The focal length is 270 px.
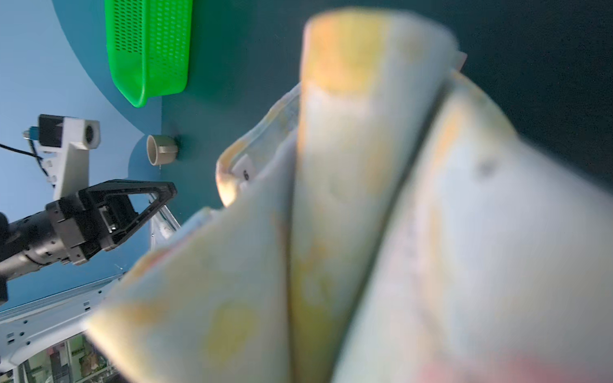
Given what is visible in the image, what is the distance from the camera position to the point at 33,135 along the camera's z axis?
0.848 feet

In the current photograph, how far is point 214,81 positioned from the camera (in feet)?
1.60

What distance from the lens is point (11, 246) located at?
25.8 cm

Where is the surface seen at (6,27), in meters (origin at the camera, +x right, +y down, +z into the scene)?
(-0.577, -0.294, 0.477)

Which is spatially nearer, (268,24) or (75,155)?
(75,155)

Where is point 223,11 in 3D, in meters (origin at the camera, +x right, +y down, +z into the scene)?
(-0.139, -0.281, 0.440)

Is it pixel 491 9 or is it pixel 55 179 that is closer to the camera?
pixel 491 9

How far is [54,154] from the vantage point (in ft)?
0.87

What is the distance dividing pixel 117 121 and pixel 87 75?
0.397 feet

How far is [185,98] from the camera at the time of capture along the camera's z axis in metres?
0.58

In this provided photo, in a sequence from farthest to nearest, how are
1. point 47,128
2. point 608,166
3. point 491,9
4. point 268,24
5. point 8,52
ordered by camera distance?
1. point 8,52
2. point 268,24
3. point 47,128
4. point 491,9
5. point 608,166

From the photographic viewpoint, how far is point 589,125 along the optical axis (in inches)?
7.38

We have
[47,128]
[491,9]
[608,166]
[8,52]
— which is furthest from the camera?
[8,52]

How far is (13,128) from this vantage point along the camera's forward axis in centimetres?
55.2

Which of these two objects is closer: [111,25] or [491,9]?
[491,9]

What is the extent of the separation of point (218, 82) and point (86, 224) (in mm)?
314

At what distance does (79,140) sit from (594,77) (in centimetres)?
42.0

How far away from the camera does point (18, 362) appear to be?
40.6cm

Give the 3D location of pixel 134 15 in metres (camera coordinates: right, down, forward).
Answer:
(-0.386, -0.368, 0.575)

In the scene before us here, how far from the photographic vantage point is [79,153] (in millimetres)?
272

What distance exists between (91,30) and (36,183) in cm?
37.6

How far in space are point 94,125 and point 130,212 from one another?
9.5cm

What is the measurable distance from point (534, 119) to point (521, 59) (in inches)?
1.61
